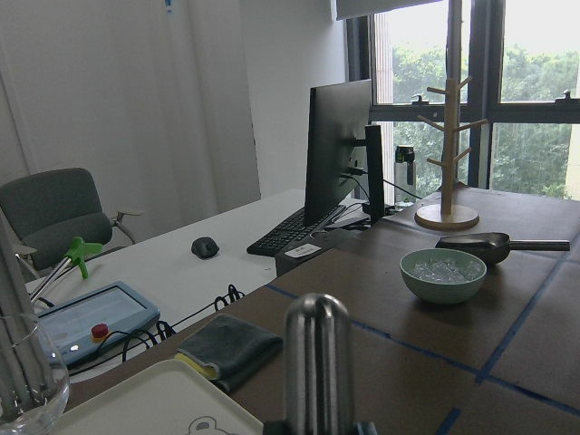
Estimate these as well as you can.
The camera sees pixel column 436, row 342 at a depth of 60 cm.
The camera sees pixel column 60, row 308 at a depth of 94 cm.
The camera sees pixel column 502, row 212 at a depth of 108 cm.
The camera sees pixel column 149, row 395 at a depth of 54 cm.
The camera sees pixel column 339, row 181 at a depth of 113 cm.
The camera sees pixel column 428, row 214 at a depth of 108 cm.
